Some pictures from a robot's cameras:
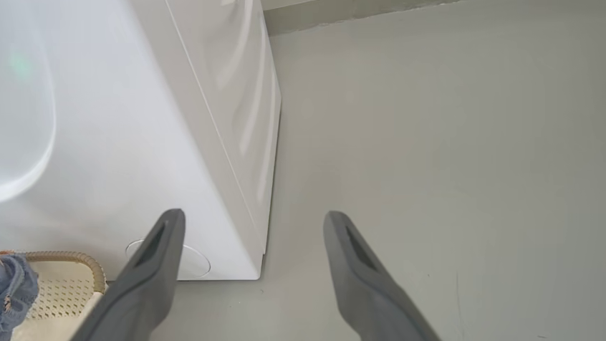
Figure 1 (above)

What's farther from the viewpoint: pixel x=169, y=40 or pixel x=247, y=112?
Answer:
pixel x=247, y=112
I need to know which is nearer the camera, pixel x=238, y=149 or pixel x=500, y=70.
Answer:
pixel x=238, y=149
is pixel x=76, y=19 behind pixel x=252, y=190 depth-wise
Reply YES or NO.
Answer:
NO
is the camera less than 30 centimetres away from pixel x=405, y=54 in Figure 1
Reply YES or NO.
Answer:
NO
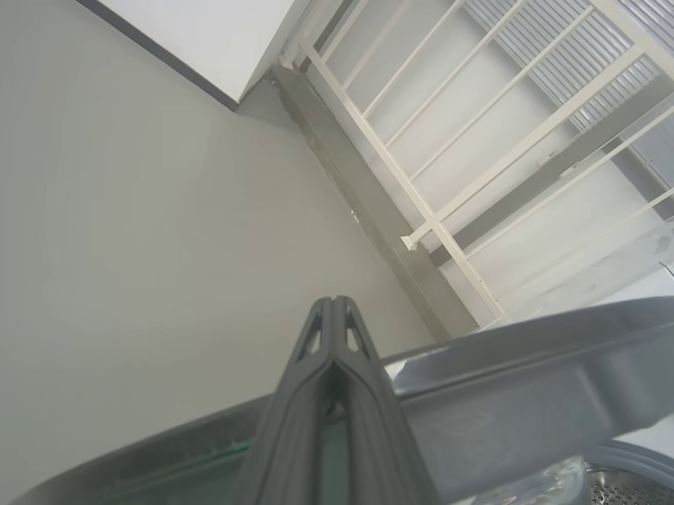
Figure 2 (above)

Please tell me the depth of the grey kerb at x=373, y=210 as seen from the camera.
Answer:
114 centimetres
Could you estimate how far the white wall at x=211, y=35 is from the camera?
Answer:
101 centimetres
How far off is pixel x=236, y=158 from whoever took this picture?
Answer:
104 centimetres
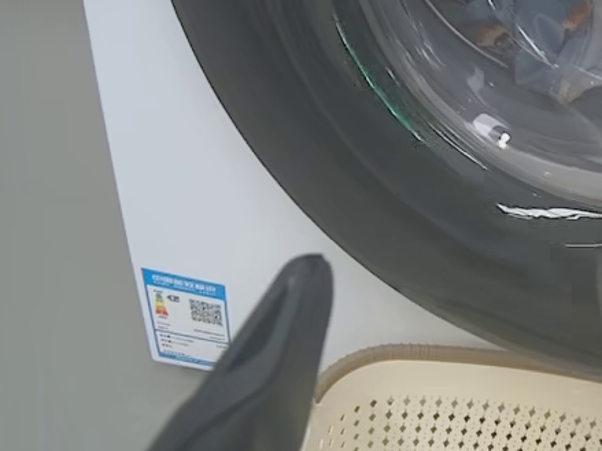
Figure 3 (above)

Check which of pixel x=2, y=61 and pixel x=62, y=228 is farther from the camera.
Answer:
pixel x=2, y=61
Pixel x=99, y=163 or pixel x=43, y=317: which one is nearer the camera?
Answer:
pixel x=43, y=317
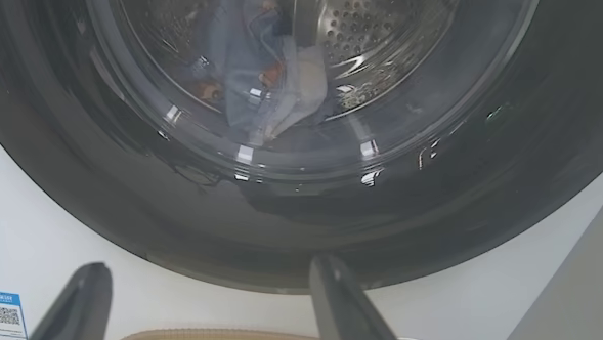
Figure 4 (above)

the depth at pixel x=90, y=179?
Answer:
34 centimetres
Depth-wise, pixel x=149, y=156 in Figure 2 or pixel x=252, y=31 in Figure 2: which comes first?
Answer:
pixel x=149, y=156 in Figure 2
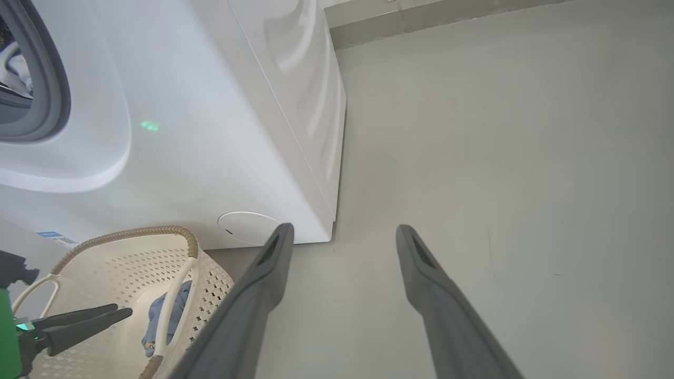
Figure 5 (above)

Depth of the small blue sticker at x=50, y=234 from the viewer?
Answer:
45 centimetres
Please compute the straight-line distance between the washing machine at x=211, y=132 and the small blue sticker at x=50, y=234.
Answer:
49 centimetres
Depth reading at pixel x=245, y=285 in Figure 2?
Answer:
81 centimetres
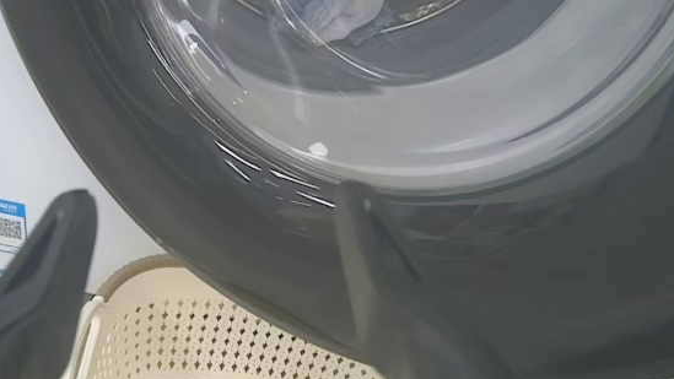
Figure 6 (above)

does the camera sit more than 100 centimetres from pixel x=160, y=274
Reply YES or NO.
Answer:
NO
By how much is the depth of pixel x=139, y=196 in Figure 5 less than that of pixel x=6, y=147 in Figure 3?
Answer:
53 centimetres
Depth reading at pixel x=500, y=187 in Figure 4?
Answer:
37 centimetres
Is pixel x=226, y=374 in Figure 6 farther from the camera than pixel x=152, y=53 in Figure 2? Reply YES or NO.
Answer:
NO
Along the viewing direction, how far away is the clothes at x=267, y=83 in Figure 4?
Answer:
44 centimetres
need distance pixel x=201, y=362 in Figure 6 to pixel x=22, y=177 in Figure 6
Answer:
23 centimetres
